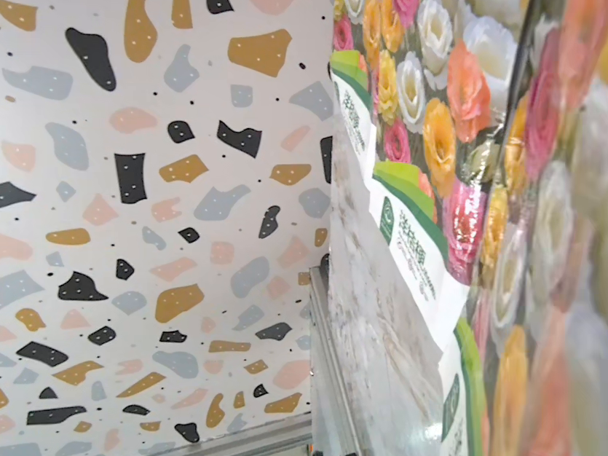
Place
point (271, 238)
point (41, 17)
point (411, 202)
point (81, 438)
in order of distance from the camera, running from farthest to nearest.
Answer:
1. point (81, 438)
2. point (271, 238)
3. point (41, 17)
4. point (411, 202)

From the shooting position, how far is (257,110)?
0.483 meters

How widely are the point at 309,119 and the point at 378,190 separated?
235mm

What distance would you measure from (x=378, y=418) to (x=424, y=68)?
0.825 feet

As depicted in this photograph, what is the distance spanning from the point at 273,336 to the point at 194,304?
11.2 centimetres

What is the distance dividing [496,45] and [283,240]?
17.87 inches

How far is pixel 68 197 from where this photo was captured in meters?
0.517

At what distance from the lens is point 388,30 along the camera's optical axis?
225 mm

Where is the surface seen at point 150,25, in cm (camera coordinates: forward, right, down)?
(43.1, -11.6, -15.3)

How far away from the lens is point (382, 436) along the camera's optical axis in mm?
351

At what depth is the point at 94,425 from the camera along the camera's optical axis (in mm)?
709

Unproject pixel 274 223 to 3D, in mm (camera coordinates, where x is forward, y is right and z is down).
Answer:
(565, -27, -5)

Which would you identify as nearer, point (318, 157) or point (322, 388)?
point (318, 157)

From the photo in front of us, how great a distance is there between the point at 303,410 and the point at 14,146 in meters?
0.501

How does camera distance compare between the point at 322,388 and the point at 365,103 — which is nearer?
the point at 365,103

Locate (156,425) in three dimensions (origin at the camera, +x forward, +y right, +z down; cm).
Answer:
(73.2, -18.3, 24.4)

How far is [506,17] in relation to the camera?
0.131 metres

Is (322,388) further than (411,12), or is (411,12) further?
(322,388)

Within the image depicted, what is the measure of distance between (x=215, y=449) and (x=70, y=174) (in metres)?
0.439

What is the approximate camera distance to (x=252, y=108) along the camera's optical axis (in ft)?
1.583

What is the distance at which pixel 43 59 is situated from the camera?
0.442 m

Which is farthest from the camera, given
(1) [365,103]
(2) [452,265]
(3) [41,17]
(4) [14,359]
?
(4) [14,359]

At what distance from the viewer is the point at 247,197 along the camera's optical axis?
53.9cm
